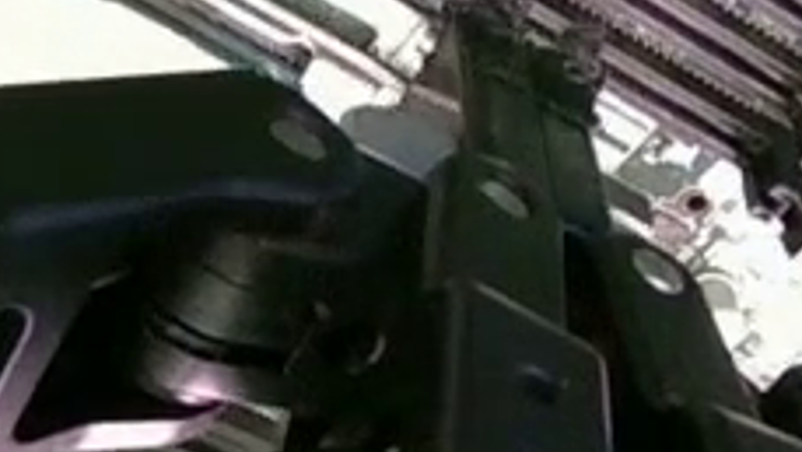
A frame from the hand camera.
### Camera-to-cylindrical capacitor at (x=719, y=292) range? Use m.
0.204

